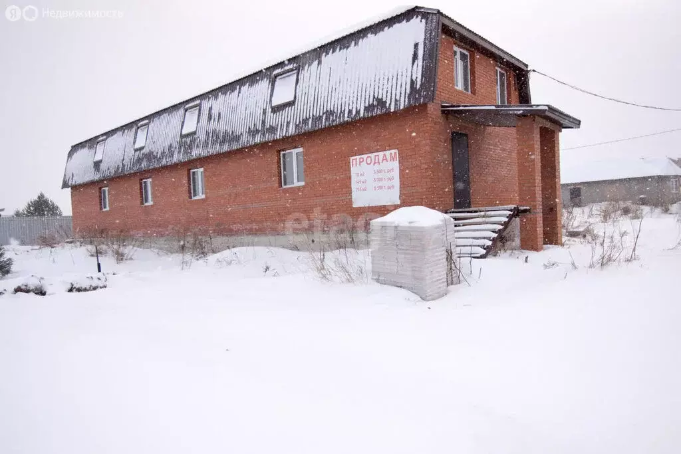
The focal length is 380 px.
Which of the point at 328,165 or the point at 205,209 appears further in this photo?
the point at 205,209

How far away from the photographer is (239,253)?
34.3ft

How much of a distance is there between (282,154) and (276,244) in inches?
112

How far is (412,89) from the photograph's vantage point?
7.99 meters

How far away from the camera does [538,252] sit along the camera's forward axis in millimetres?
8406

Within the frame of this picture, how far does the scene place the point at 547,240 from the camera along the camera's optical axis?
33.3 ft

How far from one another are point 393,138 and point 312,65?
3.35 m

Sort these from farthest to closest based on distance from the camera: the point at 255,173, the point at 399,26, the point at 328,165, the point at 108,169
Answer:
the point at 108,169 > the point at 255,173 > the point at 328,165 > the point at 399,26

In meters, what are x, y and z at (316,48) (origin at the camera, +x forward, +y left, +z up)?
(10.28, 0.66, 4.87)

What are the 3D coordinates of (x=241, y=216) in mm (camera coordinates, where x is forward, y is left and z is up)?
(12852, 3373, 363)

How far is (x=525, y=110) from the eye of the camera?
25.7ft

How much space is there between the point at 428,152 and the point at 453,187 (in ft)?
5.04

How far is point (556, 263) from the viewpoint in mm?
6188

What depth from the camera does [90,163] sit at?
1903 cm

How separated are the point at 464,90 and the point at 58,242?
18.0 meters

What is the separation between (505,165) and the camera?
1156 centimetres

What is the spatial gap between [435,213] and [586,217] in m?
19.4

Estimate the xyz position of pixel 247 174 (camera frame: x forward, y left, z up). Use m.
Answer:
(12.54, 3.11, 1.75)

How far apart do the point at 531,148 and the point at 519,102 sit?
4.71m

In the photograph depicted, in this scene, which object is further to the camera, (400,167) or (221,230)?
(221,230)

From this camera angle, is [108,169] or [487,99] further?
[108,169]

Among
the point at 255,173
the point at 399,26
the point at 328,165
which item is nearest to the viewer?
the point at 399,26

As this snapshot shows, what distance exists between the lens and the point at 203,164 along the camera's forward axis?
14016 mm
